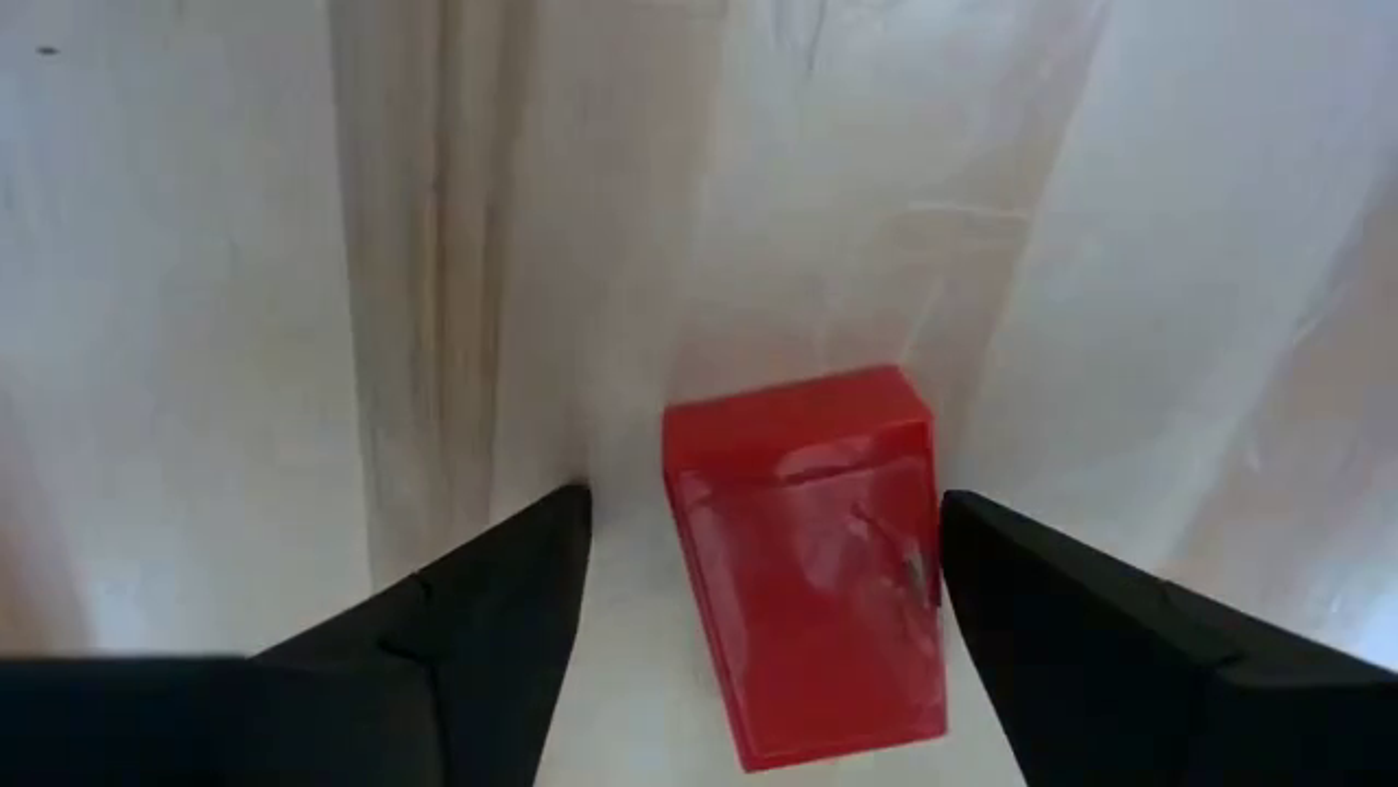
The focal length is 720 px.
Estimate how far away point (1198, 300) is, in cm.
10.5
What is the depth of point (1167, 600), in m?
0.070
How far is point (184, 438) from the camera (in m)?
0.107
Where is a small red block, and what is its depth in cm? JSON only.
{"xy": [809, 558], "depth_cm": 10.2}
